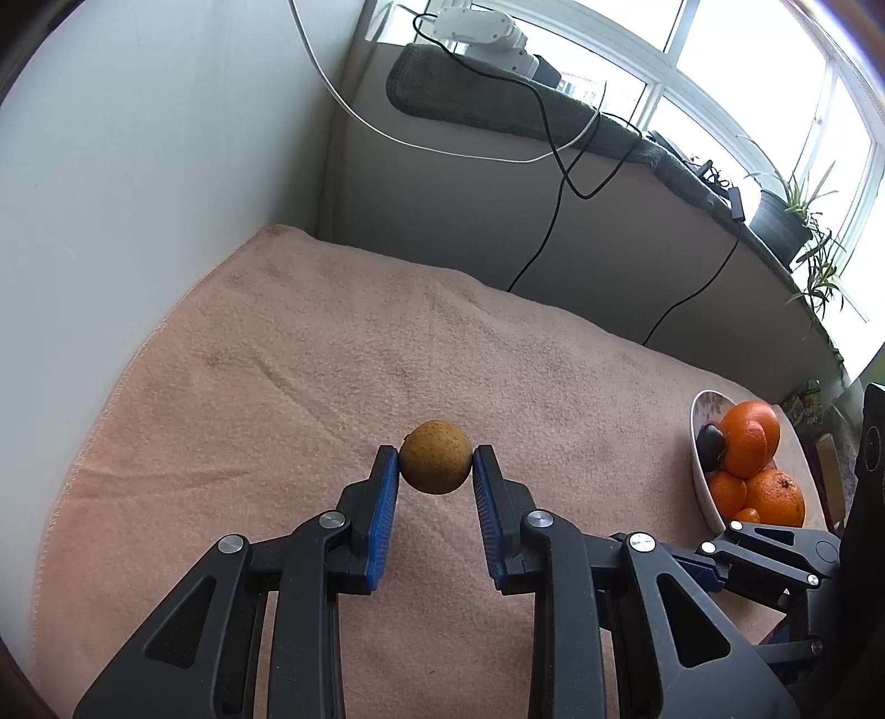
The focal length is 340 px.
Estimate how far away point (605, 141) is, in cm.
28.3
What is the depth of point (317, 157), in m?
0.308
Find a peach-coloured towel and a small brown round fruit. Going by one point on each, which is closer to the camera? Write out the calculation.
Peach-coloured towel: pixel (308, 353), depth ≈ 18.0 cm
Small brown round fruit: pixel (437, 453), depth ≈ 11.2 cm
Compare the depths: 11.2 < 18.0
Closer: small brown round fruit
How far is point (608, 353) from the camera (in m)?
0.270
